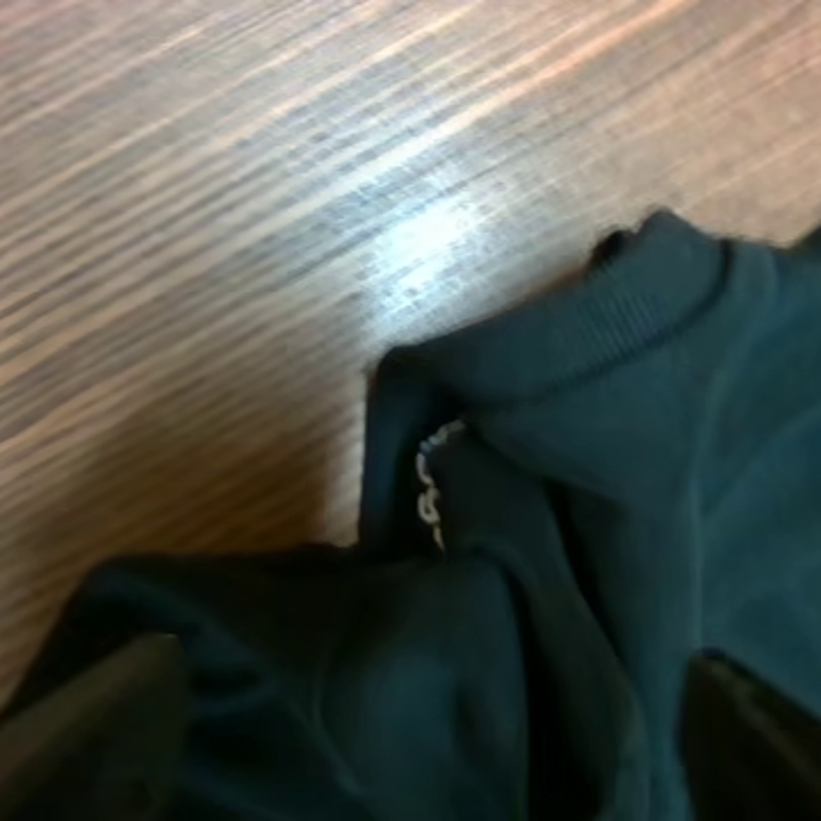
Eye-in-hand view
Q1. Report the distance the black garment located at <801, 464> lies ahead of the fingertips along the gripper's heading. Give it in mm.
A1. Approximately 84 mm

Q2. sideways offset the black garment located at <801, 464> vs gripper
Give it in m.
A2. Right by 0.089 m

